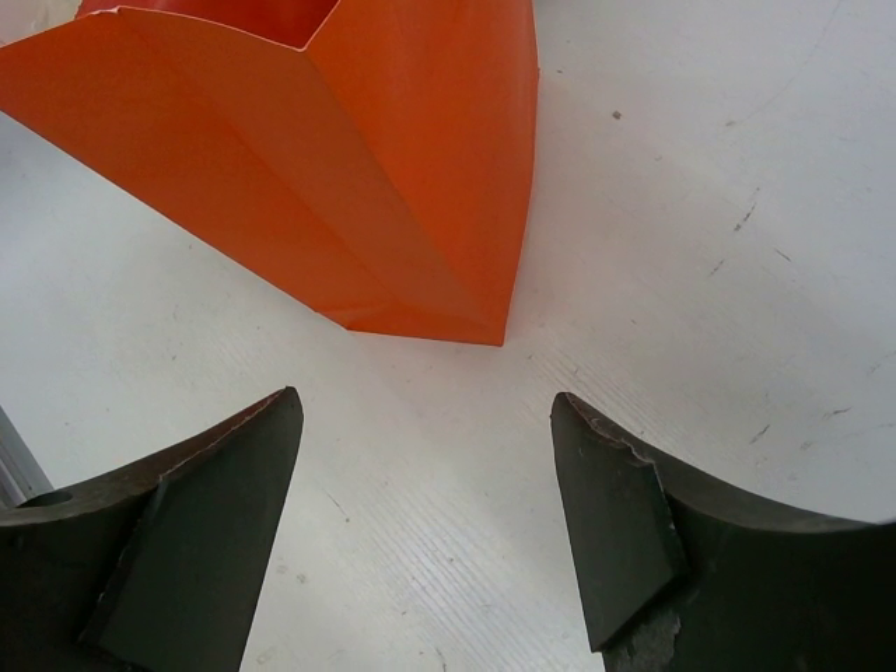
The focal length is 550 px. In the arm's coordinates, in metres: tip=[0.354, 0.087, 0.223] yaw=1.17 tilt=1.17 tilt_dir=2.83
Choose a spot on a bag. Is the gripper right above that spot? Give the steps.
Bag: at (343, 143)
Where the gripper would land: (503, 459)
Offset right in the picture ≈ -0.018 m
Offset up in the picture ≈ 0.069 m
Picture right, in the arm's axes = (cos(yaw), sin(yaw)) = (cos(1.17), sin(1.17)) = (0.390, 0.921)
Picture up, in the arm's axes = (-sin(yaw), cos(yaw)) = (-0.921, 0.390)
Move = offset right × picture right + offset up × picture up = -0.018 × (0.390, 0.921) + 0.069 × (-0.921, 0.390) = (-0.071, 0.010) m
Target = tip + move = (0.354, 0.087) + (-0.071, 0.010) = (0.283, 0.097) m
Distance to move = √((-0.071)² + 0.010²) = 0.072 m
Lined up (within 0.02 m)? 0.072 ≥ 0.02, so no
